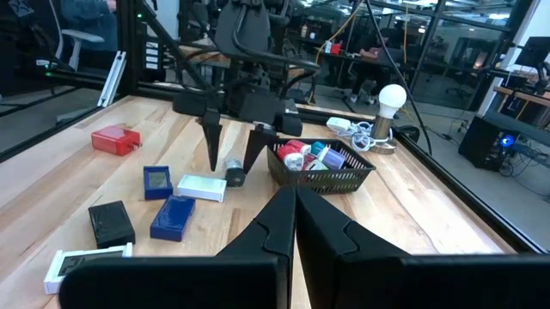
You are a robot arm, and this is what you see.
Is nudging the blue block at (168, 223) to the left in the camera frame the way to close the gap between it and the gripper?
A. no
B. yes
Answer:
A
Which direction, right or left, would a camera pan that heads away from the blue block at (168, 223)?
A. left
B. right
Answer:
B
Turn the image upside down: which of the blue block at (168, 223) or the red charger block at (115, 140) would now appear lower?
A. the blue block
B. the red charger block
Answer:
B
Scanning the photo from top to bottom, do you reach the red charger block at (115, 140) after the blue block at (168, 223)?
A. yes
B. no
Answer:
B
